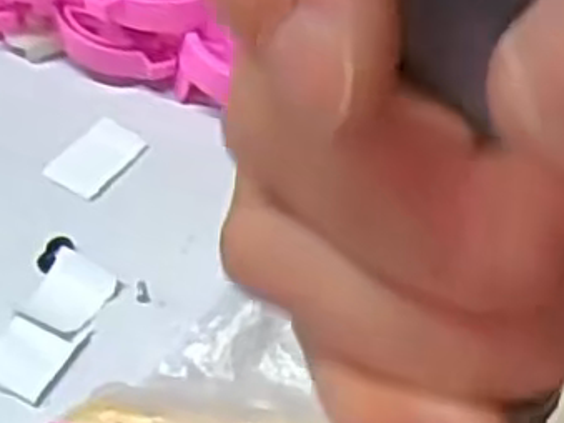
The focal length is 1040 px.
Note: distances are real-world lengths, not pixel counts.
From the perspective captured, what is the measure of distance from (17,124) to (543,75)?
0.292m

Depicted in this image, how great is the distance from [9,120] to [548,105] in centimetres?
29.5

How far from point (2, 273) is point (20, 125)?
58mm

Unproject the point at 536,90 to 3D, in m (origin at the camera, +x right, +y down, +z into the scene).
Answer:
(0.022, -0.010, 0.088)

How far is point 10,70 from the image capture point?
0.373m

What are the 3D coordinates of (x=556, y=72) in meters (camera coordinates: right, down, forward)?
(0.024, -0.012, 0.088)

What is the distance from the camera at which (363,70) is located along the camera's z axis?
0.091 m

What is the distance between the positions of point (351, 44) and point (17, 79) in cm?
29.7

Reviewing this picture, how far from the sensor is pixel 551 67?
0.290ft

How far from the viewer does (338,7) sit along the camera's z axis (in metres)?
0.092

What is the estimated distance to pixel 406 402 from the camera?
12.6 cm

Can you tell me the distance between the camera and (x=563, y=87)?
0.289 ft

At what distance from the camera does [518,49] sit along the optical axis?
0.089 metres

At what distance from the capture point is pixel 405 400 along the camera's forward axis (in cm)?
12.7

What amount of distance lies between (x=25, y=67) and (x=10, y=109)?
18 millimetres

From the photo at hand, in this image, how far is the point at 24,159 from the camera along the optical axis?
348 mm

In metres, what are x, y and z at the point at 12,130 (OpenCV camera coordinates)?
(-0.089, -0.027, 0.357)
